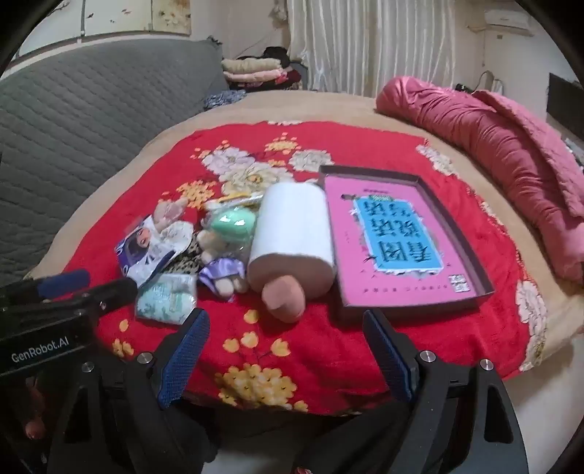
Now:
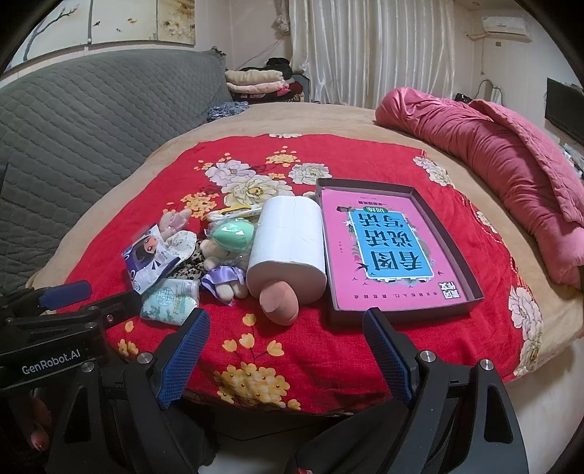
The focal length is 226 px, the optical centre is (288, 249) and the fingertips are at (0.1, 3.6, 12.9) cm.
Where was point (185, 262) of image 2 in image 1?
[181, 255]
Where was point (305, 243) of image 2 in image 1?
[311, 233]
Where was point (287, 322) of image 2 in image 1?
[293, 319]
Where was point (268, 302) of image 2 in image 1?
[272, 298]
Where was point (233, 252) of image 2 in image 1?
[233, 243]
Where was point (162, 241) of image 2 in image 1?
[156, 233]
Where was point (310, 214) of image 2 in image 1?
[315, 202]
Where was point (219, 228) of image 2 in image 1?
[217, 217]
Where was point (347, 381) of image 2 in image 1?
[357, 381]
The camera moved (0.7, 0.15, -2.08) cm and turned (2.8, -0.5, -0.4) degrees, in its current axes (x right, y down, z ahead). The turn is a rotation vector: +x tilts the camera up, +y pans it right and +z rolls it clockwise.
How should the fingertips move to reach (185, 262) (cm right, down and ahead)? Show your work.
Same point in image 1: (181, 255)
Lens distortion: small
With the camera's turn undone = (181, 255) rotated by (-2.8, 0.5, 0.4) degrees = (183, 265)
Shift in y = 265 - 262 = 3 px, too small to triangulate
Estimated depth ~ 30.0 cm
Right of the camera ~ -14.7 cm
Down from the camera ~ 1.9 cm
Offset = (right, down, depth) - fingertips = (-14.7, 1.9, 30.0) - (0.1, 3.6, 12.9) = (-14.8, -1.7, 17.1) cm
Between the fingers? no
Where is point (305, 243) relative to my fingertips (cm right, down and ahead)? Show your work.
Same point in image 1: (311, 233)
Lens distortion: small
With the camera's turn undone = (311, 233) rotated by (-2.8, 0.5, 0.4) degrees = (313, 244)
Shift in x = 313 - 305 = 8 px, too small to triangulate
Estimated depth ~ 24.7 cm
Right of the camera = (x - centre x) * depth / focal length = (305 - 288) * 24.7 / 226 = 1.9 cm
Down from the camera = (y - centre y) * depth / focal length = (243 - 249) * 24.7 / 226 = -0.7 cm
Offset = (right, down, depth) - fingertips = (1.9, -0.7, 24.7) - (0.1, 3.6, 12.9) = (1.8, -4.3, 11.8) cm
Between the fingers? no
